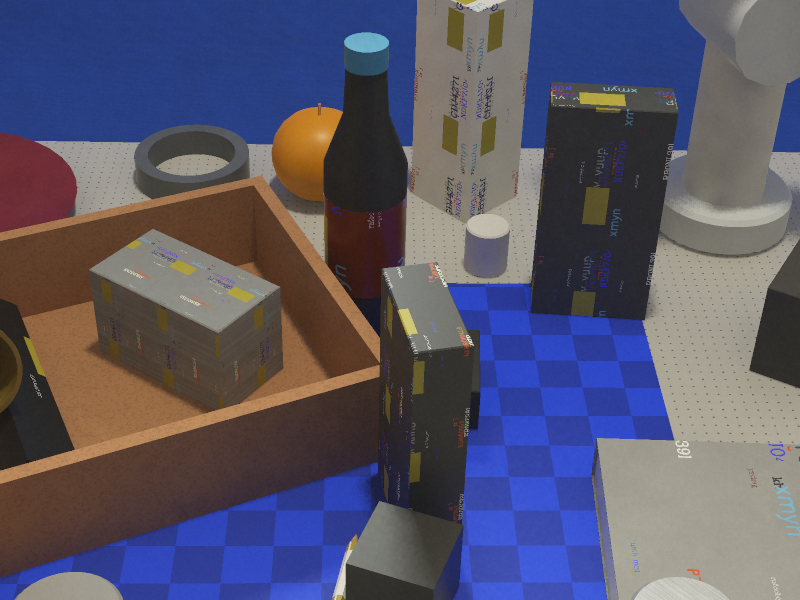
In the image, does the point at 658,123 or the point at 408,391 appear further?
the point at 658,123

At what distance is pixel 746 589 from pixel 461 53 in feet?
1.585

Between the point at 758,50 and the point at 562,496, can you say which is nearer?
the point at 562,496

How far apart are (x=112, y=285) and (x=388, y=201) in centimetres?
20.1

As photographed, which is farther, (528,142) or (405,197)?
(528,142)

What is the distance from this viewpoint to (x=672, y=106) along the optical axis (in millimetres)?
953

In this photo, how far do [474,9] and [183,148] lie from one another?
327 millimetres

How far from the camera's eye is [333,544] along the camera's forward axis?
86.1 cm

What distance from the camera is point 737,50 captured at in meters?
1.013

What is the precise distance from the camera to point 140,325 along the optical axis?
0.957 meters

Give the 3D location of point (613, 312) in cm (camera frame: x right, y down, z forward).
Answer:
(16.5, 1.0, 105.2)

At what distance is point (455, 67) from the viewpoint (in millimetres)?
1087

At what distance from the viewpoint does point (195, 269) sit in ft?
3.158

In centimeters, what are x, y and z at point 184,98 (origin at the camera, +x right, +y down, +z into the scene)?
(-21.1, -19.7, 133.7)

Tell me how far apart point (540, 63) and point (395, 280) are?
0.576m

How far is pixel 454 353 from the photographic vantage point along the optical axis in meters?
0.756

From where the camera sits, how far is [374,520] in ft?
2.642

